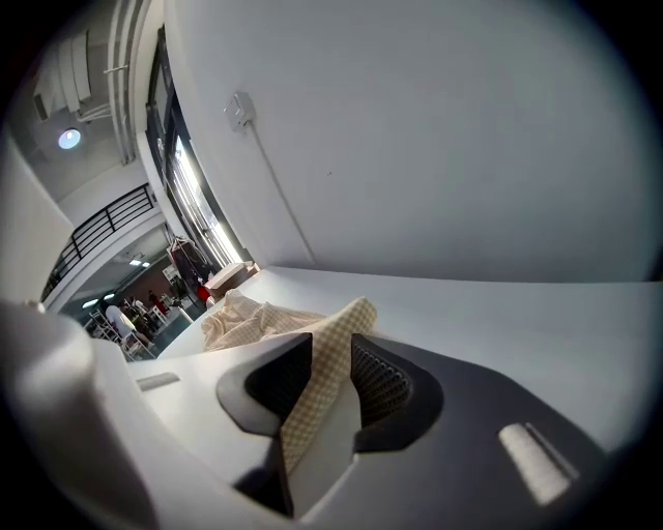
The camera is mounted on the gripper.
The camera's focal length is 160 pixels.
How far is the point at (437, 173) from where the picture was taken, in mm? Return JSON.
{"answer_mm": 200}

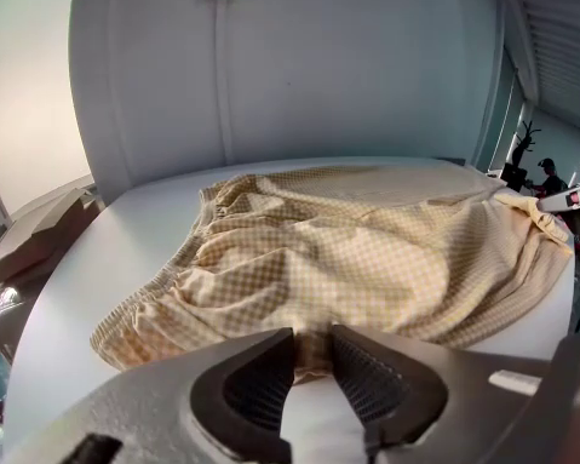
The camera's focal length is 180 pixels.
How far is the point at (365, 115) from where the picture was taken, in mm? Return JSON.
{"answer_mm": 558}

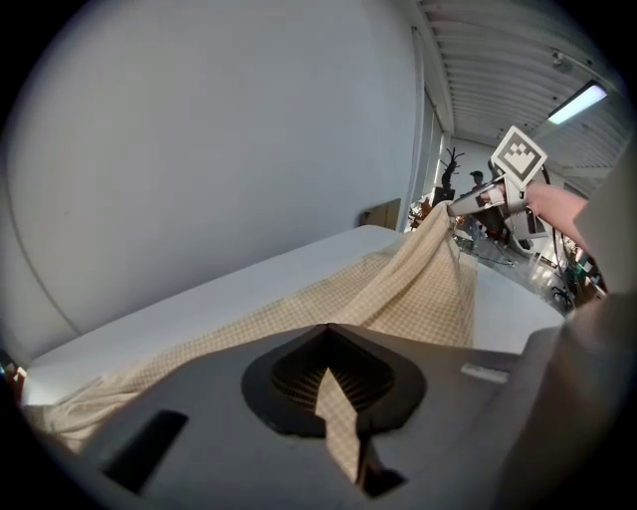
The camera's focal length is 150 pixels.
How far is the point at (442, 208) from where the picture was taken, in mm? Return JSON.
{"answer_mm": 233}

